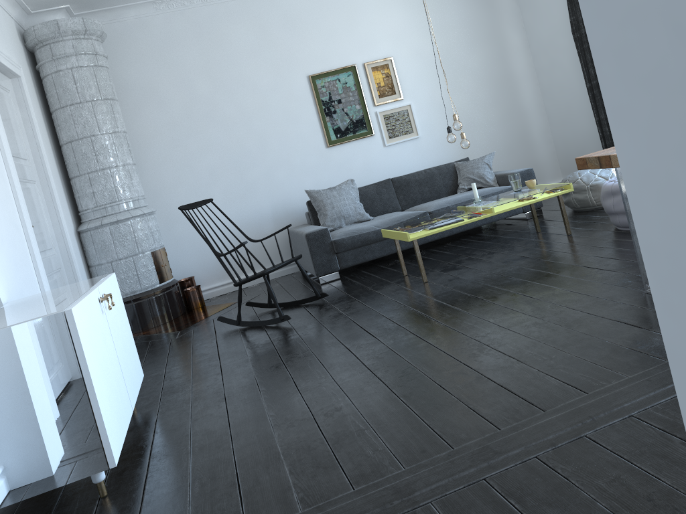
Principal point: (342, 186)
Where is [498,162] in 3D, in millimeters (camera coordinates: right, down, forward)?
(1846, -290, 6993)

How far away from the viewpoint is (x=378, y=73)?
21.8ft

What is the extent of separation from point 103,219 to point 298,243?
1795 mm

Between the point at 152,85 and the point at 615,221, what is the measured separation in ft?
14.8

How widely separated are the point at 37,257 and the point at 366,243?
267cm

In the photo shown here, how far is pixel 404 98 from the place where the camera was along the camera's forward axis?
22.1ft

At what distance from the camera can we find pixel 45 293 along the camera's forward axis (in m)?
6.17

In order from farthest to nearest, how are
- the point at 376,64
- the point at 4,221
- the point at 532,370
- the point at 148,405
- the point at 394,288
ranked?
the point at 376,64 > the point at 394,288 > the point at 4,221 > the point at 148,405 > the point at 532,370

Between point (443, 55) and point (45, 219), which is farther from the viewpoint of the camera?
point (443, 55)

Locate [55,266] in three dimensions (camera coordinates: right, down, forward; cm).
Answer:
(-223, 61, 456)

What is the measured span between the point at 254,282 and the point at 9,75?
9.81ft

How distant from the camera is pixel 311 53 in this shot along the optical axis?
6476 mm

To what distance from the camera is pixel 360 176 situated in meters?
6.57

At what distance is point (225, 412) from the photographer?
9.12ft

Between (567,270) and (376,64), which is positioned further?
(376,64)

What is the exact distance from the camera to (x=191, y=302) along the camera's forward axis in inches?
226

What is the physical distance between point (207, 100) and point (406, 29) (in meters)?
2.40

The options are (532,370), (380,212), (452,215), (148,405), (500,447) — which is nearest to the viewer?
(500,447)

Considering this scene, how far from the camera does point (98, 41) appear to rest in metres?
5.54

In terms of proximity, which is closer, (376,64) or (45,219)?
(45,219)

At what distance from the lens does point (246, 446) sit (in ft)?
7.73

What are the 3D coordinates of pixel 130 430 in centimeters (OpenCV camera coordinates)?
(-104, 119, 288)

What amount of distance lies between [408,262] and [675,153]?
489 cm
